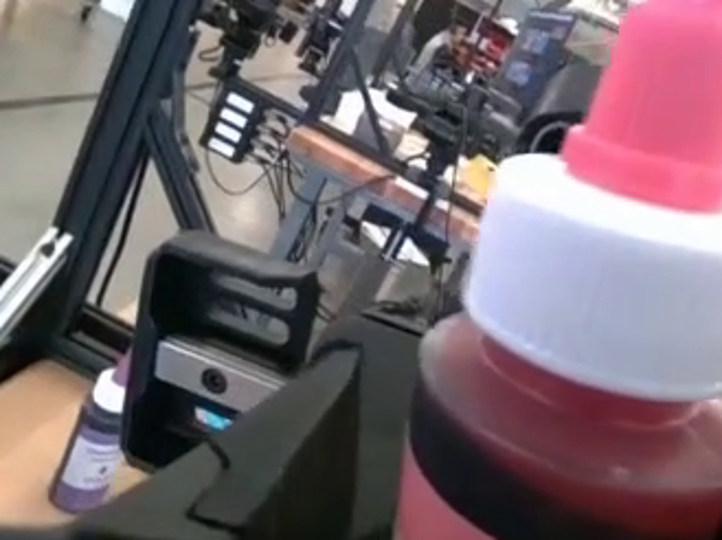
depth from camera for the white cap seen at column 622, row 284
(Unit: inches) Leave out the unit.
2.5

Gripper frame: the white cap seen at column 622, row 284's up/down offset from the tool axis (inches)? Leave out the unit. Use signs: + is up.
1.2

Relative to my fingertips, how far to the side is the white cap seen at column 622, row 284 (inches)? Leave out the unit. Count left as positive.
-0.3

